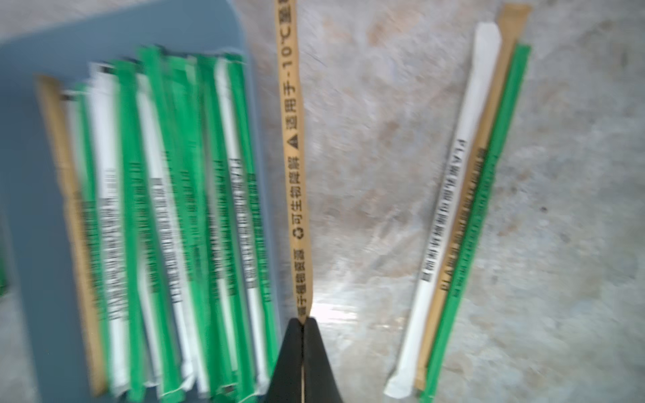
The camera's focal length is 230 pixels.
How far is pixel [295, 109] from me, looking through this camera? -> About 7.7 cm.
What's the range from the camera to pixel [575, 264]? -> About 14.6 cm.
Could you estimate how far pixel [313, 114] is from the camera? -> About 15.7 cm.
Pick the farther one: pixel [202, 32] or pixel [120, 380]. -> Pixel [120, 380].
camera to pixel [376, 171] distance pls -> About 15.6 cm.
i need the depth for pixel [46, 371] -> About 16.2 cm.
